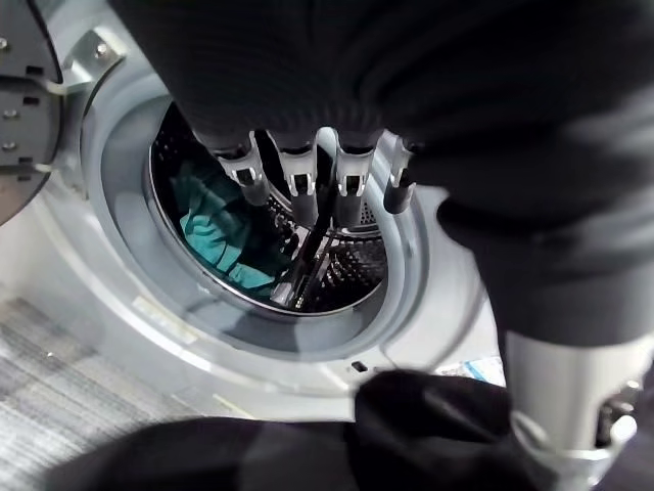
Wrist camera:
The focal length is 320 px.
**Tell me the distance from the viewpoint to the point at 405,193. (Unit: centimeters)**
17.0 cm

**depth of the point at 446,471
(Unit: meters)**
0.112 m

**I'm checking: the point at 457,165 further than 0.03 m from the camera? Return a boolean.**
true

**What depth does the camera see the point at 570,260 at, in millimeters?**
61 mm

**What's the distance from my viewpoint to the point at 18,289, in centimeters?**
52.4 cm

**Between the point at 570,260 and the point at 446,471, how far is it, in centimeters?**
8.9 cm

